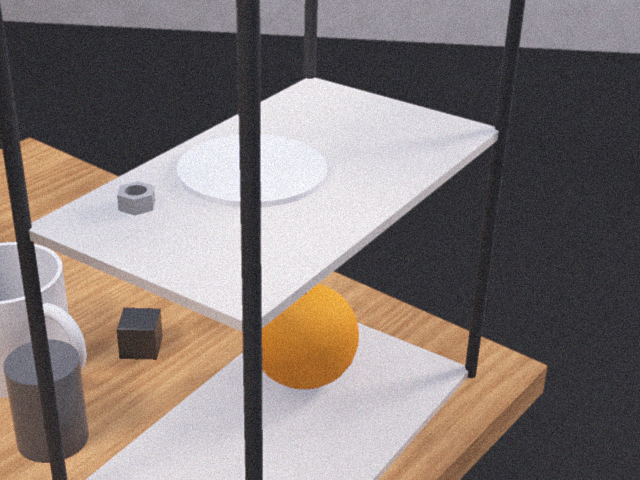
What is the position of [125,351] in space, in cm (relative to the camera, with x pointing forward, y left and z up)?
(77.0, 14.9, -8.6)

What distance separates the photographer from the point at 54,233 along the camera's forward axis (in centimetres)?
53.3

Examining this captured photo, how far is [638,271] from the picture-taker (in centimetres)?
249.2

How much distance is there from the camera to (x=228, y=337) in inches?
31.58

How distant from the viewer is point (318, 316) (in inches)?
27.57

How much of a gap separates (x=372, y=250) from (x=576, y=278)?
50.8 centimetres

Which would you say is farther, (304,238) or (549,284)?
(549,284)

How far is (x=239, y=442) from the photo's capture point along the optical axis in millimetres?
688

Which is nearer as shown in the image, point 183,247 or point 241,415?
point 183,247

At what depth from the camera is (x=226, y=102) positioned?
3.342 meters

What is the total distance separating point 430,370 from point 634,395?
1.449 metres

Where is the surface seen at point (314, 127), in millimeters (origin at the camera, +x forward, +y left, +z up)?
(658, 4, 74)

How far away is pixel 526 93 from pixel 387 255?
1.221 meters

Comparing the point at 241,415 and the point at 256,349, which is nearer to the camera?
the point at 256,349

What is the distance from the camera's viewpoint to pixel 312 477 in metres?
0.661

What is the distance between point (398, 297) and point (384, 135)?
5.691ft

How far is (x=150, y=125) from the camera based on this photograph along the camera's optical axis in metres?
3.169
